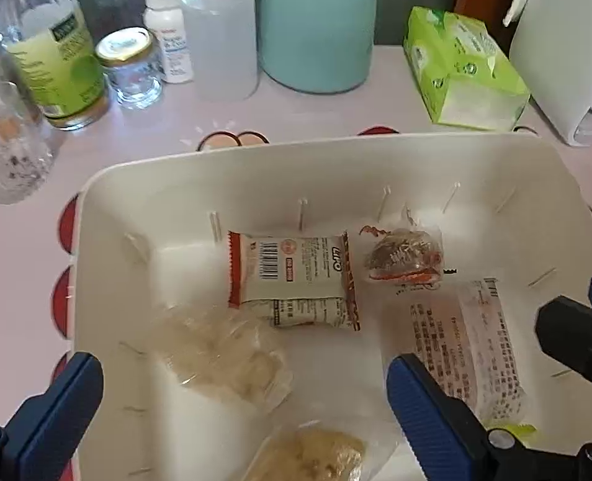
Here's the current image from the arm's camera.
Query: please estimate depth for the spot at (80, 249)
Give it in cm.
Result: 16.5 centimetres
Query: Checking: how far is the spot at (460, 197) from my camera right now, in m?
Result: 0.279 metres
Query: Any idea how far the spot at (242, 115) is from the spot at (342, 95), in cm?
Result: 10.1 centimetres
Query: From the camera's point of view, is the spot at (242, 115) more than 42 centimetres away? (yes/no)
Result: no
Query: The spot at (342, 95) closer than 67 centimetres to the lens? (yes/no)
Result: yes
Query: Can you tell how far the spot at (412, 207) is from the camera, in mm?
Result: 278 millimetres
